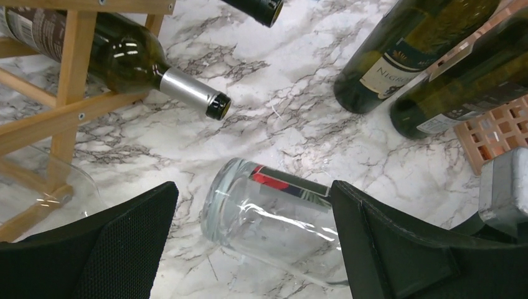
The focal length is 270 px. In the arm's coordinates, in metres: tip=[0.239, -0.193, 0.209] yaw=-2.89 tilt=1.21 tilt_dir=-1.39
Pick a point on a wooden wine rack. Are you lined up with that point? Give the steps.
Wooden wine rack: at (74, 110)
Spot straight below the gripper: (230, 219)
Offset right in the picture ≈ -0.147 m
Offset up in the picture ≈ 0.083 m
Picture right, in the arm's axes = (cos(yaw), sin(yaw)) = (cos(-2.89), sin(-2.89)) = (-0.969, -0.249)
Picture up, in the arm's axes = (-sin(yaw), cos(yaw)) = (0.249, -0.969)
Move = offset right × picture right + offset up × picture up = -0.147 × (-0.969, -0.249) + 0.083 × (0.249, -0.969) = (0.163, -0.044) m
Goal = tip + move = (0.239, -0.193) + (0.163, -0.044) = (0.402, -0.237) m
Length of the move = √(0.163² + (-0.044)²) = 0.169 m
Lined up (within 0.02 m)? 0.169 ≥ 0.02, so no
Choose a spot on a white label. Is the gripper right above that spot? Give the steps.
White label: at (385, 78)
Spot straight below the gripper: (230, 219)
Offset right in the picture ≈ 0.165 m
Offset up in the picture ≈ 0.151 m
Picture right, in the arm's axes = (cos(yaw), sin(yaw)) = (cos(-2.89), sin(-2.89)) = (-0.969, -0.249)
Picture up, in the arm's axes = (-sin(yaw), cos(yaw)) = (0.249, -0.969)
Move = offset right × picture right + offset up × picture up = 0.165 × (-0.969, -0.249) + 0.151 × (0.249, -0.969) = (-0.122, -0.187) m
Goal = tip + move = (0.239, -0.193) + (-0.122, -0.187) = (0.117, -0.380) m
Length of the move = √((-0.122)² + (-0.187)²) = 0.223 m
Lined up (within 0.02 m)? 0.223 ≥ 0.02, so no
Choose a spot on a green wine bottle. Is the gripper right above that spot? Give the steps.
Green wine bottle: at (479, 81)
Spot straight below the gripper: (230, 219)
Offset right in the picture ≈ 0.239 m
Offset up in the picture ≈ 0.127 m
Picture right, in the arm's axes = (cos(yaw), sin(yaw)) = (cos(-2.89), sin(-2.89)) = (-0.969, -0.249)
Picture up, in the arm's axes = (-sin(yaw), cos(yaw)) = (0.249, -0.969)
Move = offset right × picture right + offset up × picture up = 0.239 × (-0.969, -0.249) + 0.127 × (0.249, -0.969) = (-0.200, -0.183) m
Goal = tip + move = (0.239, -0.193) + (-0.200, -0.183) = (0.039, -0.376) m
Length of the move = √((-0.200)² + (-0.183)²) = 0.271 m
Lined up (within 0.02 m)? 0.271 ≥ 0.02, so no
